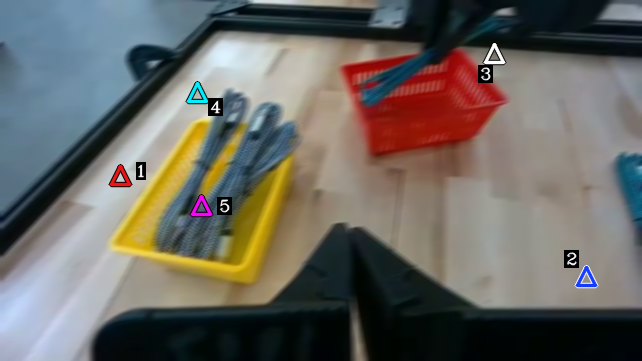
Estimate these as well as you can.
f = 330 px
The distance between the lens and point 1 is 37.7 cm.
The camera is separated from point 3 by 51.5 cm.
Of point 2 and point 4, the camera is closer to point 2.
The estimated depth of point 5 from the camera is 28.8 cm.
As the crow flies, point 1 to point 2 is 47.9 cm.
